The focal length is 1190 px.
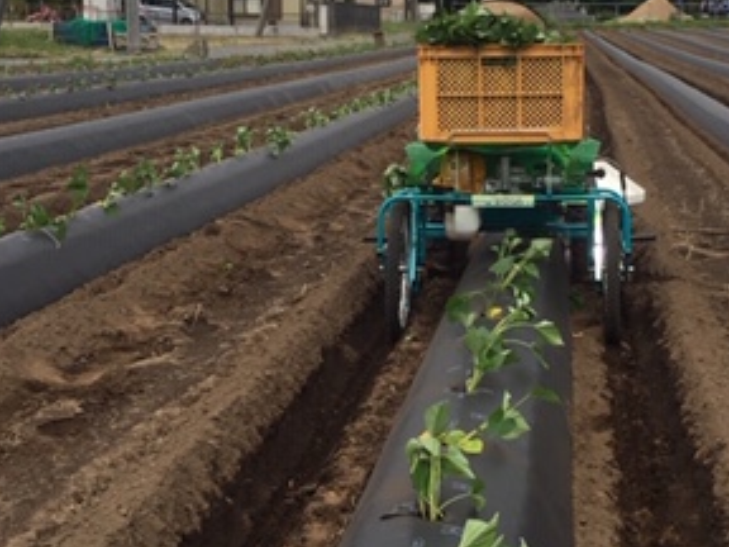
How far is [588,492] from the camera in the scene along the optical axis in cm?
461

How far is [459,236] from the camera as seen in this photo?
705 centimetres

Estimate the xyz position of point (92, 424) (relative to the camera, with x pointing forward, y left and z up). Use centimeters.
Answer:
(539, 119, -66)

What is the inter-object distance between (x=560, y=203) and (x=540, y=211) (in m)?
0.14

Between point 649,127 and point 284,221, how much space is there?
27.4 feet

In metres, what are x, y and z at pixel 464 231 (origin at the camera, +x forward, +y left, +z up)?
(6.74, -0.57, 0.24)

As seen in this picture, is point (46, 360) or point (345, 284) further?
point (345, 284)

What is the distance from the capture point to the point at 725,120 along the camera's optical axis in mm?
16017

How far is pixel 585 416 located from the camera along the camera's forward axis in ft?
17.9

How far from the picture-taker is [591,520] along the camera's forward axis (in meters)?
4.33

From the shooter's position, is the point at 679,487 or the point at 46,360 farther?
the point at 46,360

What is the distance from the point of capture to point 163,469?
457 centimetres

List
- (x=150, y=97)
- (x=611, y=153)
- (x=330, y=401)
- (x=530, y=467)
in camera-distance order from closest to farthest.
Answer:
(x=530, y=467), (x=330, y=401), (x=611, y=153), (x=150, y=97)

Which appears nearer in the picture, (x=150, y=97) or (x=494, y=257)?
(x=494, y=257)

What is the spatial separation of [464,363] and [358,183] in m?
7.41

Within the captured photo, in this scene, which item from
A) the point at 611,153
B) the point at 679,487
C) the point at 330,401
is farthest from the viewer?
the point at 611,153

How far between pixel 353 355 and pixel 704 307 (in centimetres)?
213

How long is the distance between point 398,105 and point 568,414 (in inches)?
523

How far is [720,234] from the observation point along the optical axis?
9.18 meters

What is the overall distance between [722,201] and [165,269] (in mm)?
5458

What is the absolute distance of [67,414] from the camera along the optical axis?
215 inches

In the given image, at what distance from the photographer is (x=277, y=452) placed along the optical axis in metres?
5.32

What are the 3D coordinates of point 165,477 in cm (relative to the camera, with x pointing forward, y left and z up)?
(450, 73, -75)
